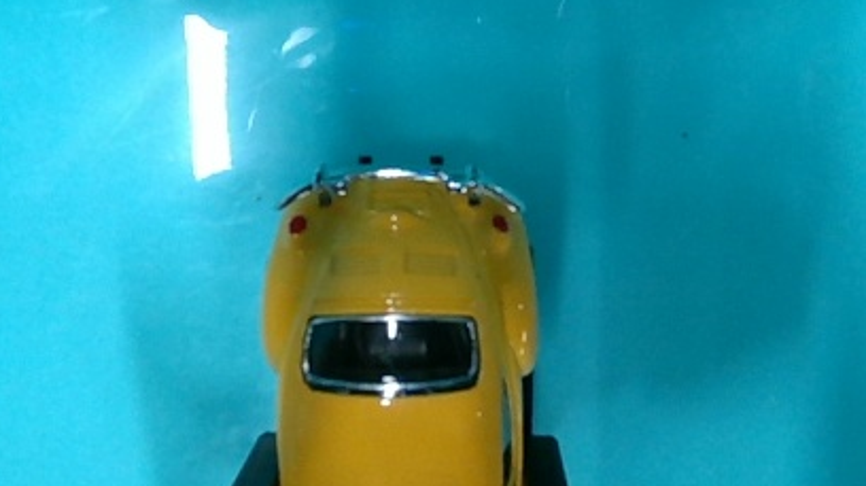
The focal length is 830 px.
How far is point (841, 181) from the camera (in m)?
0.177
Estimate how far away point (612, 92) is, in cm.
16.8
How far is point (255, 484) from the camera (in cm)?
13.9
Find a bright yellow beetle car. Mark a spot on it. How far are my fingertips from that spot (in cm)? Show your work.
Where the fingertips would meet: pixel (407, 481), depth ≈ 16.4 cm
Bright yellow beetle car: pixel (397, 293), depth ≈ 12.0 cm
Forward = object depth - fingertip depth = 12.0 - 16.4 = -4.4 cm
Right of the fingertips ≈ 0.2 cm
Down from the fingertips ≈ -4.4 cm
Straight-line distance = √(forward² + right² + down²) = √((-4.4)² + 0.2² + (-4.4)²) = 6.2 cm
